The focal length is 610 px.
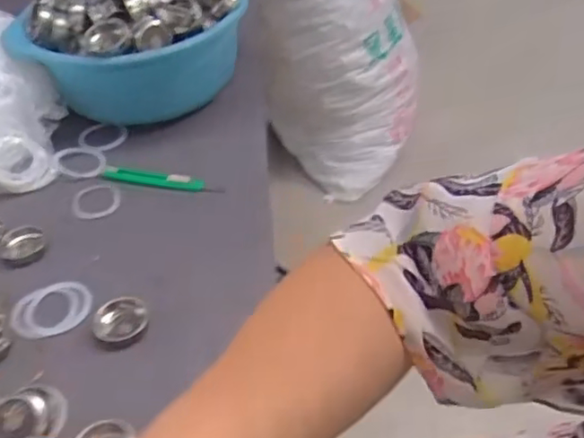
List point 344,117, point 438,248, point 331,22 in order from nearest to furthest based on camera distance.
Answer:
point 438,248
point 331,22
point 344,117

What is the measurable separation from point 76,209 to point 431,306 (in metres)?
0.47

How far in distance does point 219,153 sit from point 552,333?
50.41 inches

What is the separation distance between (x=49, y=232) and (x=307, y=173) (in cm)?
109.6

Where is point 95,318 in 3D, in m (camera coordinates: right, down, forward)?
(-0.171, 0.086, 0.525)

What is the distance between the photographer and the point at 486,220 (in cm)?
28.3

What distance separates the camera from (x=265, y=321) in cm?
26.5

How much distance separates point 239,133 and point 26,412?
111.9cm

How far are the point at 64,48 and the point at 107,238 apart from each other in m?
0.23

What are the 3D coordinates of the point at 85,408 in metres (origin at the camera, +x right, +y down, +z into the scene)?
(-0.174, 0.160, 0.509)

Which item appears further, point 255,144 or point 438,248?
point 255,144

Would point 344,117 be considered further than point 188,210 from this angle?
Yes

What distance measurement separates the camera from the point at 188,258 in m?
0.66

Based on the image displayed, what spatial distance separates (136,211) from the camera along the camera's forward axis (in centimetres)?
65.1

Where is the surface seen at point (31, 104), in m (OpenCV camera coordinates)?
(-0.307, -0.135, 0.711)

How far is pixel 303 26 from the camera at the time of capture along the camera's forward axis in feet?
4.65

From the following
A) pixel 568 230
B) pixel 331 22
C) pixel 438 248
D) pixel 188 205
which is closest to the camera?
pixel 568 230

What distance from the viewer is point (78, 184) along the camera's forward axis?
68.5 cm

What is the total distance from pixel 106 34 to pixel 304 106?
3.037 feet

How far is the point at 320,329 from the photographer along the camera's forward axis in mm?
260

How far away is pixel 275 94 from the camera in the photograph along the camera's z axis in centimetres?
149.3

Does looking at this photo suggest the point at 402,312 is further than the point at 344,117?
No

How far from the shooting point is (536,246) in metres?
0.27
